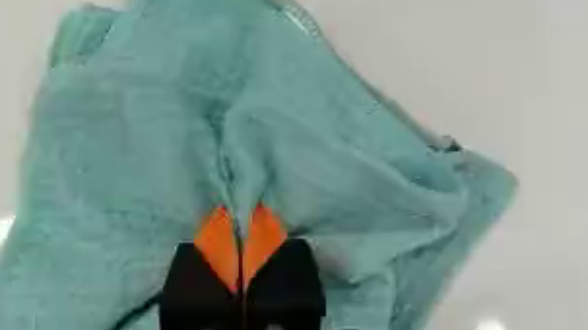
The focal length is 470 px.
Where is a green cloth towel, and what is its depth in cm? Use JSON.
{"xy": [196, 99], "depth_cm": 18.6}
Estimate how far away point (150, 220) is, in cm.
18.1
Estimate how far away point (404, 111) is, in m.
0.23
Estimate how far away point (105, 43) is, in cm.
20.0
